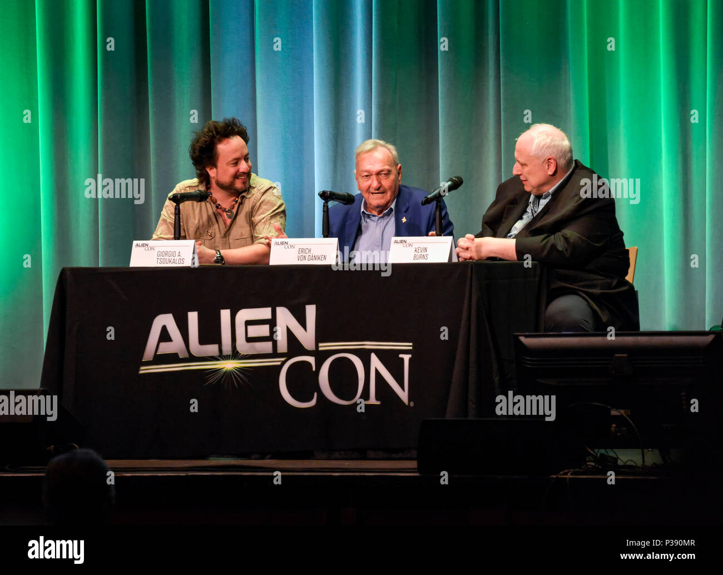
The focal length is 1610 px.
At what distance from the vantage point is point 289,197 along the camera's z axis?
9047 mm

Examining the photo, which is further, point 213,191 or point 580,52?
point 580,52

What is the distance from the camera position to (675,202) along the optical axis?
8805 millimetres

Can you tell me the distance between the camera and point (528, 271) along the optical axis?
5.55 m

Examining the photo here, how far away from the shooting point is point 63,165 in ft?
30.0

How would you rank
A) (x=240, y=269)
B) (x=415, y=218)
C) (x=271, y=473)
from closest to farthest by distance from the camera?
(x=271, y=473), (x=240, y=269), (x=415, y=218)

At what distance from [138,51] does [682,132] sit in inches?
123

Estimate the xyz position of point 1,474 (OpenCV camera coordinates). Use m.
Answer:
(-1.03, 0.53, 4.61)

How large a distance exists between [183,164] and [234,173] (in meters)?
1.79

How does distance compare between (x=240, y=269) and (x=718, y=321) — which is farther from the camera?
(x=718, y=321)

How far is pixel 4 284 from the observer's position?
905cm

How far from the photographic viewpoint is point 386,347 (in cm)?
543

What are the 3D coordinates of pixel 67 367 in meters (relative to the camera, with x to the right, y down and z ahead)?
(-1.00, 0.27, 5.50)

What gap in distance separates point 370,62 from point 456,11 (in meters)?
0.57

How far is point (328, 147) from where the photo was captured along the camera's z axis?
9148 mm

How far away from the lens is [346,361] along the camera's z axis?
5422 millimetres

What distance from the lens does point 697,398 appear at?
15.2 ft

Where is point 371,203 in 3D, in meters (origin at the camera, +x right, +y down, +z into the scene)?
(0.05, -0.40, 7.55)

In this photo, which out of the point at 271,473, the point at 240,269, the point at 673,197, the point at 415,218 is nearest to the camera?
the point at 271,473

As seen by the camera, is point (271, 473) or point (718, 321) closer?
point (271, 473)

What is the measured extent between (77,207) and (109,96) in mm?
659

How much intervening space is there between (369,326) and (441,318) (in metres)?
0.24
